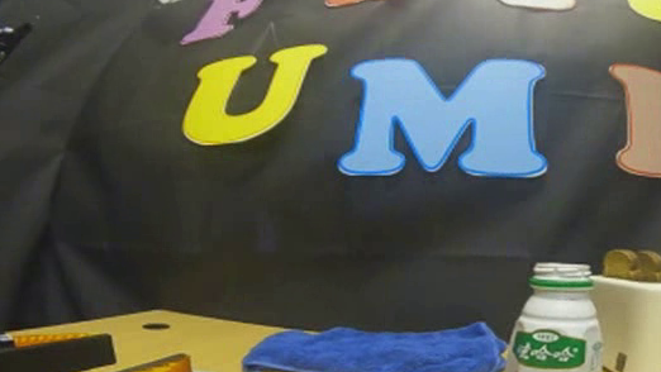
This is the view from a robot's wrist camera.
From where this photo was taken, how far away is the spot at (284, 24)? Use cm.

It's 83.1 cm away.

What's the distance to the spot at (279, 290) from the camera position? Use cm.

Depth: 68.1 cm.

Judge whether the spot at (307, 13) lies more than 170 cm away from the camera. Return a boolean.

False

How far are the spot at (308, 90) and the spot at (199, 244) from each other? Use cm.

The distance is about 41.1 cm.

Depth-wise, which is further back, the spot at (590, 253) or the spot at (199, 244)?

The spot at (199, 244) is further.

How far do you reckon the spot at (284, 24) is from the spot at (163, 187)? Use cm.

Around 49.4 cm, point to point.

